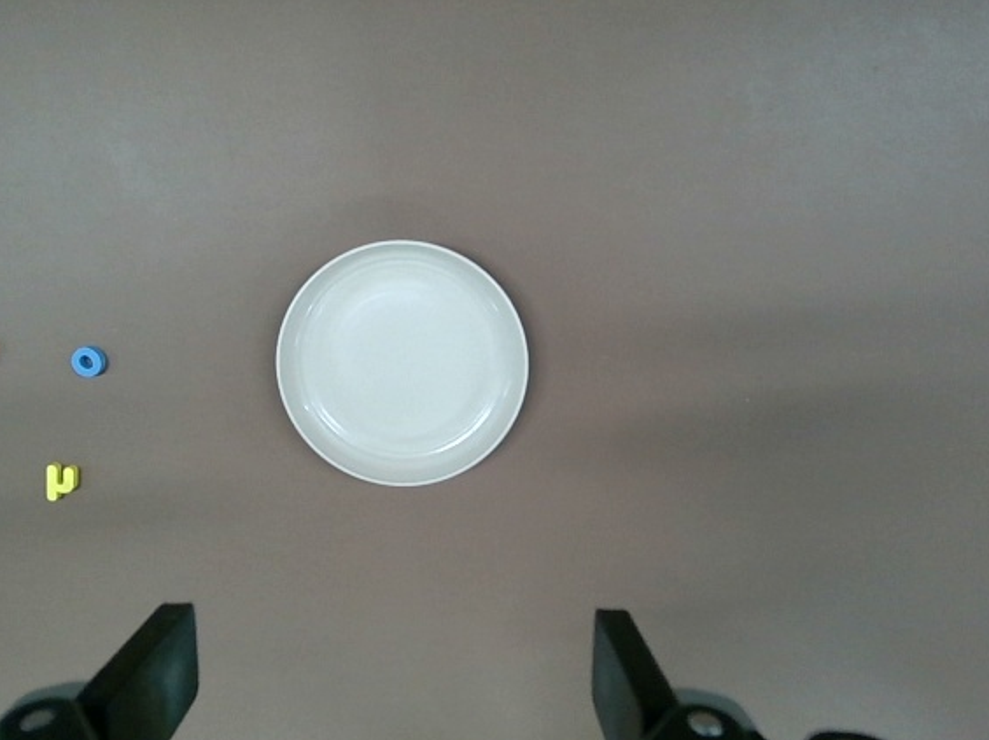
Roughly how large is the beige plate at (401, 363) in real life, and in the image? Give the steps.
Real size ≈ 20.1 cm
Edges: (275, 363), (529, 363)
Apparent size = 529 - 275 = 254 px
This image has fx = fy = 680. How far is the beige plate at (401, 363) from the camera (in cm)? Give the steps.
Depth = focal length · real size / apparent size = 680 · 20.1 / 254 = 53.8 cm
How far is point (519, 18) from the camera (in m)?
0.498
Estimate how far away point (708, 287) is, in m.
0.540
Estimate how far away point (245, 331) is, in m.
0.556
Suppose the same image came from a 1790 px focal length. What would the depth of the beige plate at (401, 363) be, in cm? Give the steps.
Depth = focal length · real size / apparent size = 1790 · 20.1 / 254 = 141.6 cm
